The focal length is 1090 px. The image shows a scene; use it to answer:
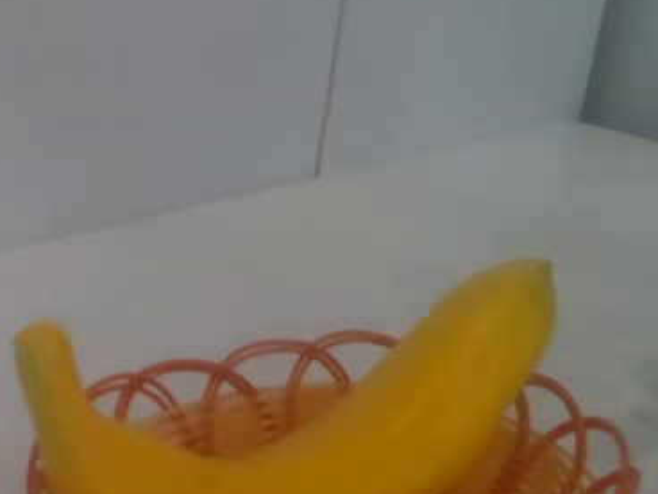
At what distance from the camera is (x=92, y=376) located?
1.372 feet

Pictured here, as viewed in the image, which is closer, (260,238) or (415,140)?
(260,238)

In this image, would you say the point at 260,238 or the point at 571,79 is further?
the point at 571,79

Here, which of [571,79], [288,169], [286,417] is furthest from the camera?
[571,79]

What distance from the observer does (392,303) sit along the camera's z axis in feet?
1.740

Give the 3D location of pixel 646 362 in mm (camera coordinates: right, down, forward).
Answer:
(142, 52, 509)

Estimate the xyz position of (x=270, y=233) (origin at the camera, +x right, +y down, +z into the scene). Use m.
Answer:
(-0.032, -0.007, 0.598)

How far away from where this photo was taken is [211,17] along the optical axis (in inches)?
22.67

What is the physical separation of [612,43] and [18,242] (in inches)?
24.44

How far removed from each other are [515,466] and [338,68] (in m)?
0.386

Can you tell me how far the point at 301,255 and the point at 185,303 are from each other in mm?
95

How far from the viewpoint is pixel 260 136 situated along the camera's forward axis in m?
0.645

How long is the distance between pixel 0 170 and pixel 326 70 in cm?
23.9

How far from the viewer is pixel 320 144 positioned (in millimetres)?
694

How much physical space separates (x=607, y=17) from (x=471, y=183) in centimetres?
30.9

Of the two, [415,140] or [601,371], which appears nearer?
[601,371]

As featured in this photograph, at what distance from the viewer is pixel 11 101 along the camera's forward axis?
1.620ft

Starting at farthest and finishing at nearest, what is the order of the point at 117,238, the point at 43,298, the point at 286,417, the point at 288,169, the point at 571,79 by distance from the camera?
1. the point at 571,79
2. the point at 288,169
3. the point at 117,238
4. the point at 43,298
5. the point at 286,417

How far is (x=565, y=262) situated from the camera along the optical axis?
62.2 centimetres

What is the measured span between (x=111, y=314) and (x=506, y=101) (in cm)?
48.3

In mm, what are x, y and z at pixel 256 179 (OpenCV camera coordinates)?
(-44, -41, 658)

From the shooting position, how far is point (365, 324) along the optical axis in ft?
1.643

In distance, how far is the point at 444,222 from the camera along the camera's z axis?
65.8 centimetres
